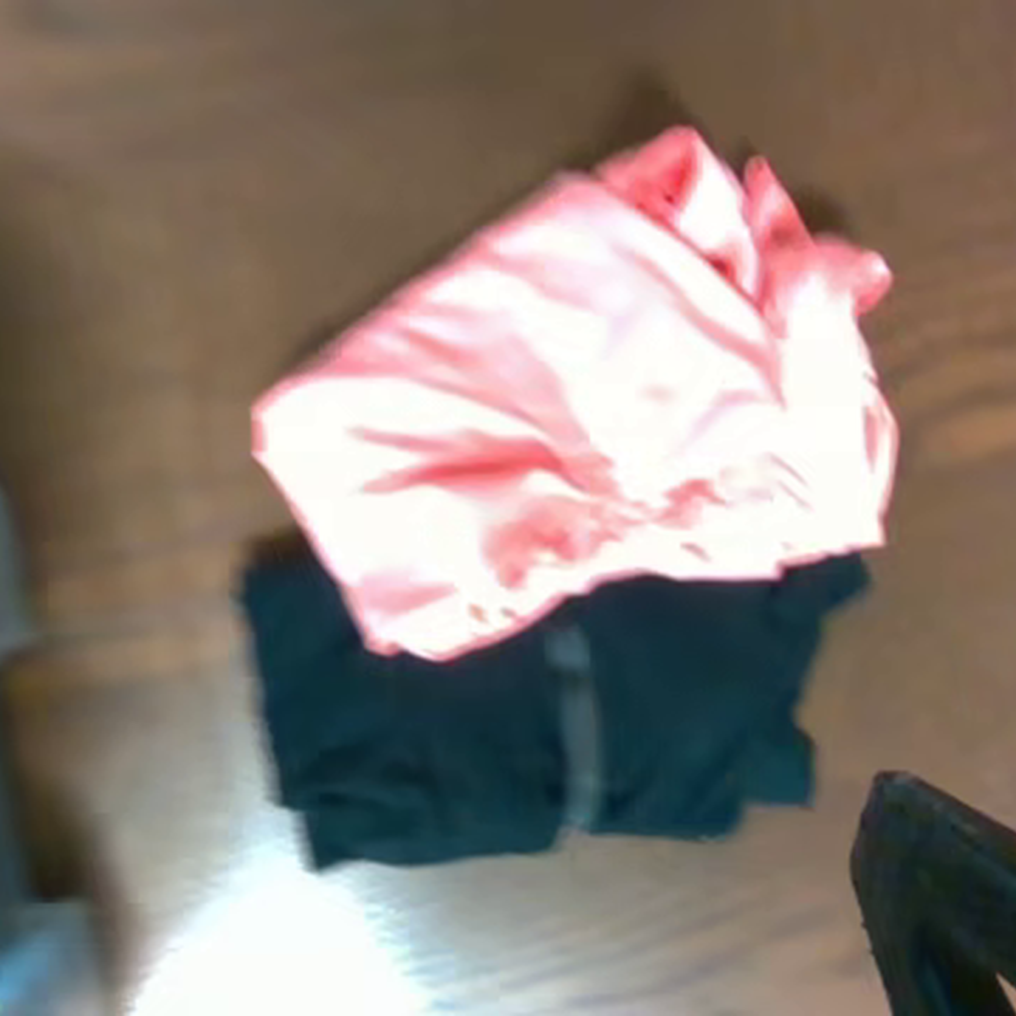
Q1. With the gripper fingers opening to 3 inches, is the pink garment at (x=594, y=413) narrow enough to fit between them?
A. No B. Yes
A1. A

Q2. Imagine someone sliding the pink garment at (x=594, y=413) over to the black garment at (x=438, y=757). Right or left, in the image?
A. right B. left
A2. B

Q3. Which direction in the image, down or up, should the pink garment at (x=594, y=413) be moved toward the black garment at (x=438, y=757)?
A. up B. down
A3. B

